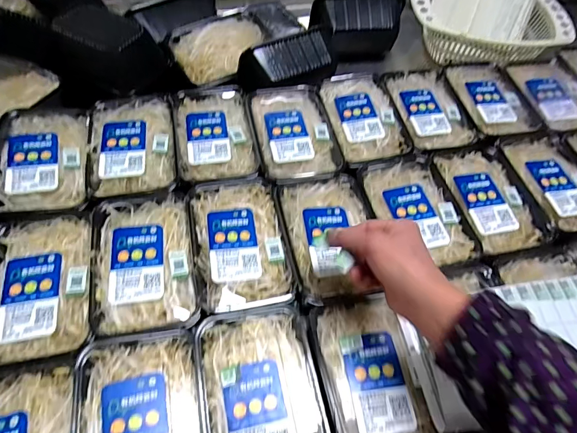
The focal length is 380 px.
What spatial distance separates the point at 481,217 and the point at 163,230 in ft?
1.39

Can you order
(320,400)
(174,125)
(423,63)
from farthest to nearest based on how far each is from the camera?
(423,63)
(174,125)
(320,400)

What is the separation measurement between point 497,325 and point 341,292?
0.648ft

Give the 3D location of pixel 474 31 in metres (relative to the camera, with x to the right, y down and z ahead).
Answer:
(0.383, -0.380, 0.780)

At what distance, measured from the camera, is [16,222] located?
1.562 feet

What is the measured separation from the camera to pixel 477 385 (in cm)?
28.5

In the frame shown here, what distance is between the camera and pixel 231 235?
0.48m

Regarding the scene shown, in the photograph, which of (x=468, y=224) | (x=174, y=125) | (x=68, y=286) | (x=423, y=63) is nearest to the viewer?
(x=68, y=286)

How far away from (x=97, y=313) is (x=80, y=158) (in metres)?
0.23

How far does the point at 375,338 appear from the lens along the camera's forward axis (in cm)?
42.5

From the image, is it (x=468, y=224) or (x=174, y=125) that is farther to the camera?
(x=174, y=125)

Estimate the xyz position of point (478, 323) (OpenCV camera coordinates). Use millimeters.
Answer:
(142, 80, 282)

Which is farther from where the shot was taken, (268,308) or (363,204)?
(363,204)

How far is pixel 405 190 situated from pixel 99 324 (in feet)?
1.37

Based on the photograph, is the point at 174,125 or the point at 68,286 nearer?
the point at 68,286

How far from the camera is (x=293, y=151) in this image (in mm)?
545

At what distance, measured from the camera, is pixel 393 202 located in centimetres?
51.8

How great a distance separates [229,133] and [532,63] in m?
0.58

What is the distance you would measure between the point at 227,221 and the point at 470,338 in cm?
30.8

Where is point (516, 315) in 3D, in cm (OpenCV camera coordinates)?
(16.9, 7.3, 28.1)

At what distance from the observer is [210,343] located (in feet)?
1.38

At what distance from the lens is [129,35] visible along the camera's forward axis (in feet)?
1.86

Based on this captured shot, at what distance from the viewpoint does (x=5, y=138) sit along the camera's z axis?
0.53m
